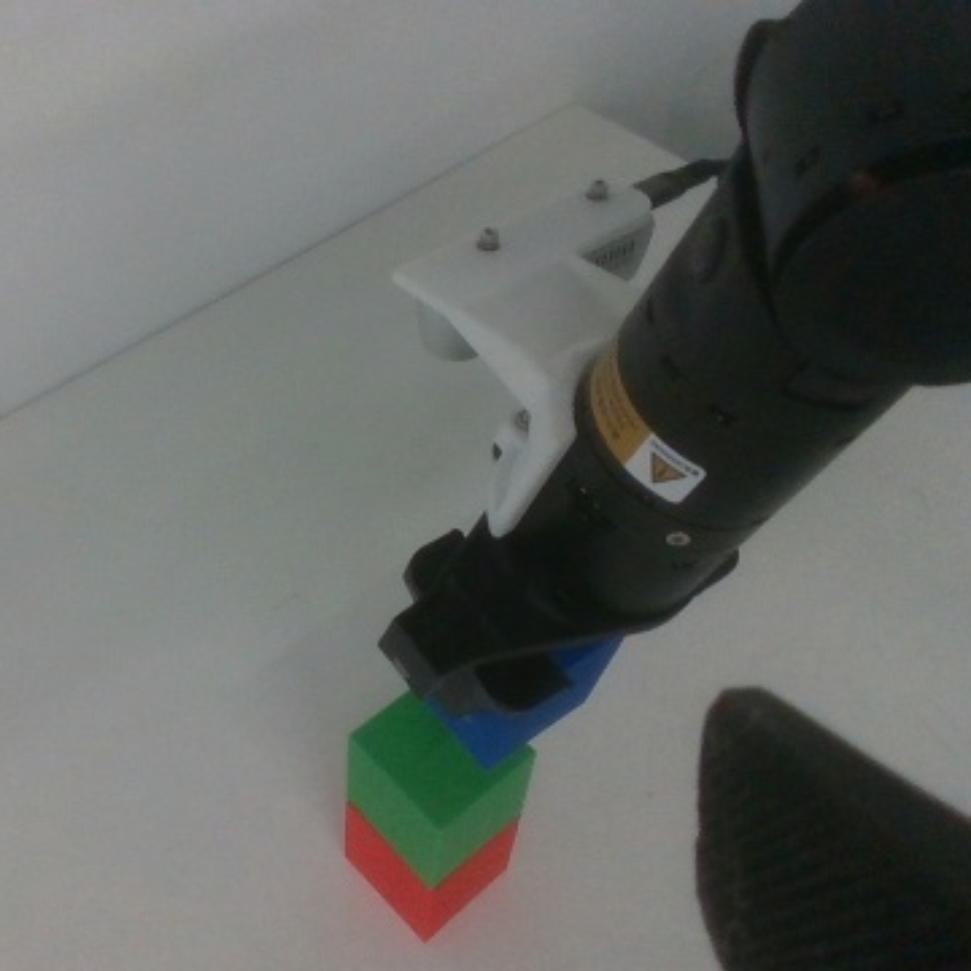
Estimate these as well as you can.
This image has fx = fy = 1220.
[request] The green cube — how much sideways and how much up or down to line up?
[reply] 4.5 centimetres to the right and 19.0 centimetres down to line up with the green cube.
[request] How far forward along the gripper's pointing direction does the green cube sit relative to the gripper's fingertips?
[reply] Close to 25.4 centimetres.
